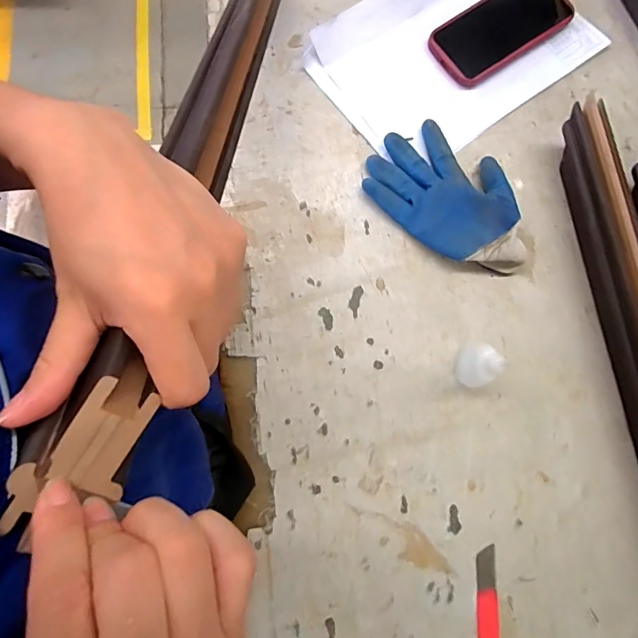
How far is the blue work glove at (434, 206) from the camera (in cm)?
46.2
